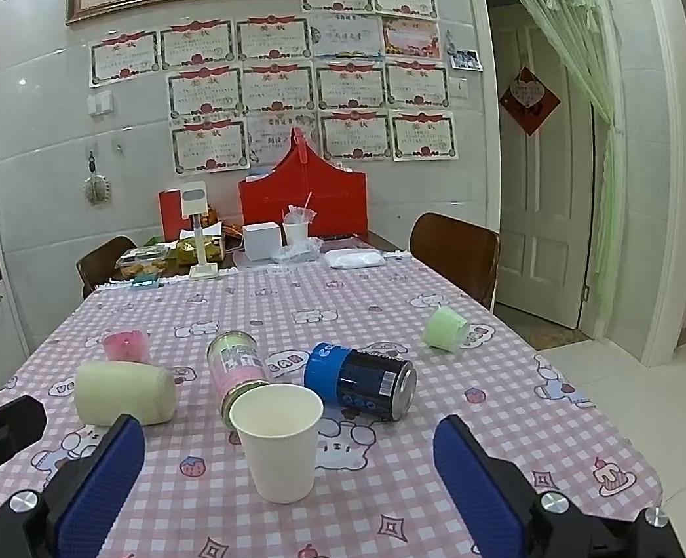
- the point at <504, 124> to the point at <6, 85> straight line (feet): 9
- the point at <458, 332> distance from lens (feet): 2
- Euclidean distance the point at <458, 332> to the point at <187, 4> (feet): 5
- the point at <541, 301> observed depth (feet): 8
